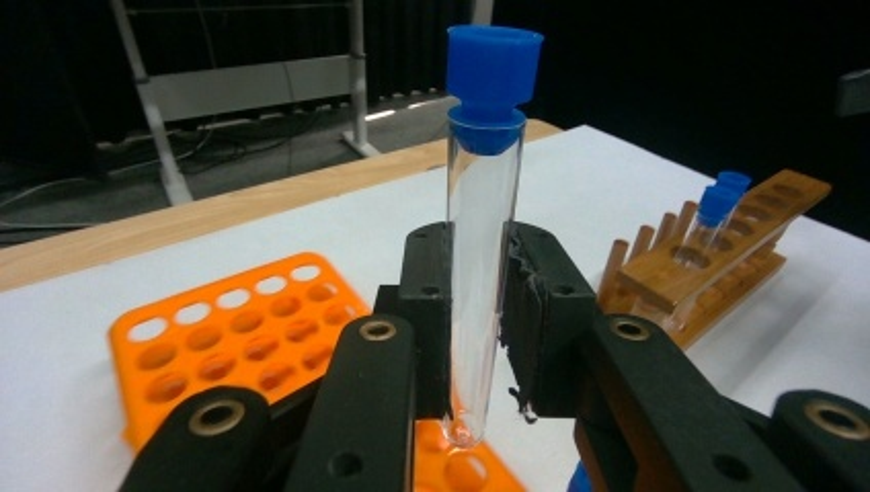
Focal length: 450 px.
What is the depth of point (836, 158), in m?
0.799
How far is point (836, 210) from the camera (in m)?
0.816
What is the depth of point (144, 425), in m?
0.192
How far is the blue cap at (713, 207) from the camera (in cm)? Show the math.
Real span ≈ 2.2 cm
Edge pixels: (702, 224), (726, 188)
Apparent span = √((726 - 702)² + (224 - 188)²) = 43 px
Depth = focal length · real span / apparent span = 450 · 2.2 / 43 = 23.0 cm
